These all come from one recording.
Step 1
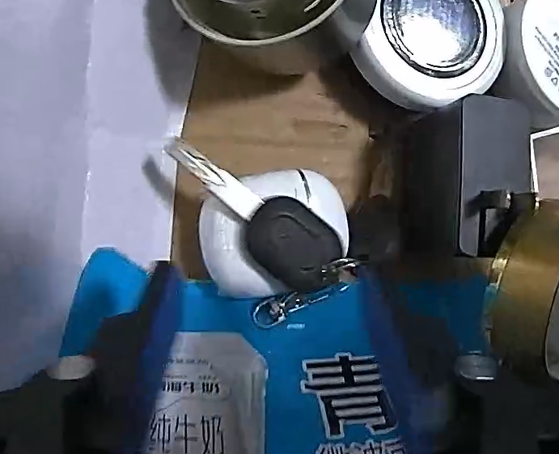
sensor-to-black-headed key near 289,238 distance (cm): 17
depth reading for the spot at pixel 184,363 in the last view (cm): 16
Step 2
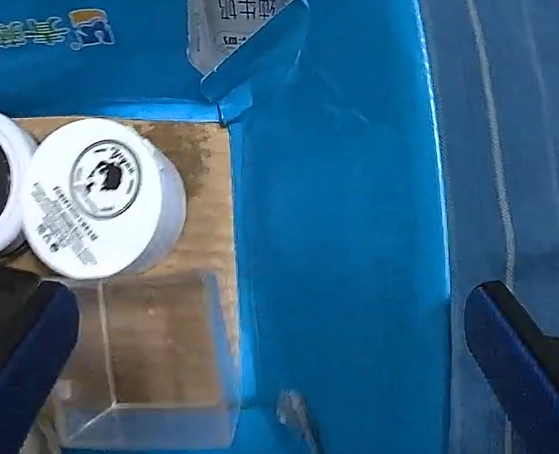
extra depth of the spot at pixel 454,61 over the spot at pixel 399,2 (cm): 11
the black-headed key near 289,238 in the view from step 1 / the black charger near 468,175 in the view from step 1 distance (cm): 6
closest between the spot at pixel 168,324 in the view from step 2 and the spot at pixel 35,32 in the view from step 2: spot at pixel 35,32 in the view from step 2
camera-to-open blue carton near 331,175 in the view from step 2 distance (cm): 16
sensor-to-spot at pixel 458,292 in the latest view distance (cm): 23
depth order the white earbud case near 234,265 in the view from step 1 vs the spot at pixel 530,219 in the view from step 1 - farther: white earbud case near 234,265 in the view from step 1
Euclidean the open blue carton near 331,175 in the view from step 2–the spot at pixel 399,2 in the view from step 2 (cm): 6
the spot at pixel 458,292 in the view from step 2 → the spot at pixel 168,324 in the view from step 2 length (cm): 14
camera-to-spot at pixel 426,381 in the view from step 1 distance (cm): 8
